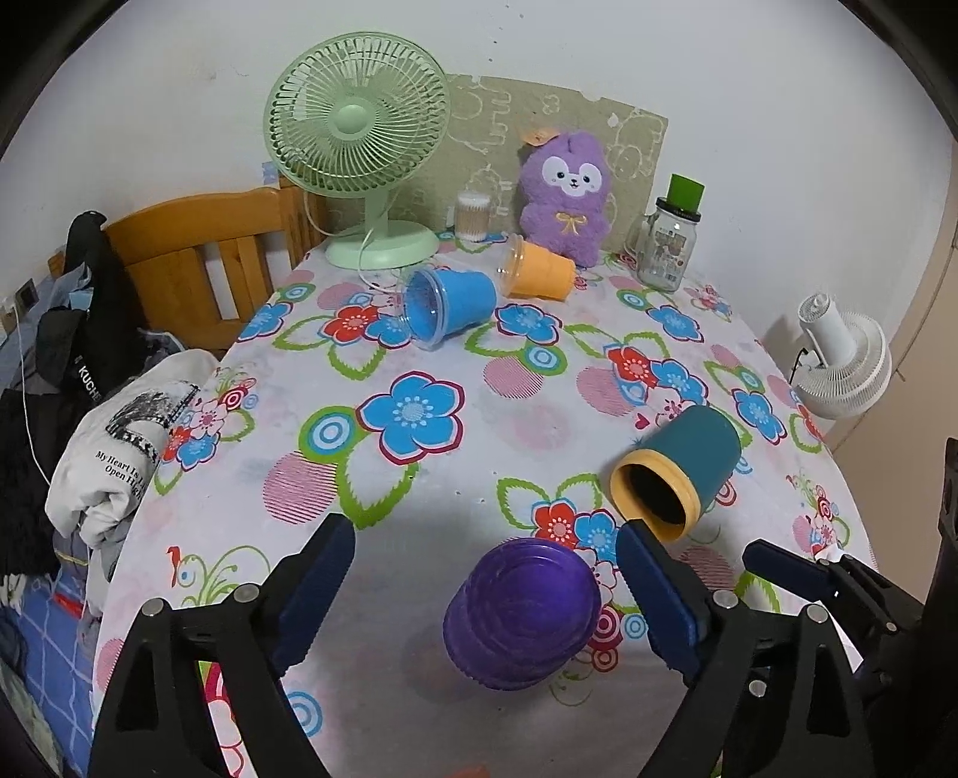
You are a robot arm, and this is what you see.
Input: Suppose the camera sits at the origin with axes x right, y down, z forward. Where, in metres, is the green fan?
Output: (-0.135, -0.315, 0.273)
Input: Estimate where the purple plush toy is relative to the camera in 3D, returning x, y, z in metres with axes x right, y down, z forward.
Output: (0.124, -0.347, 0.447)
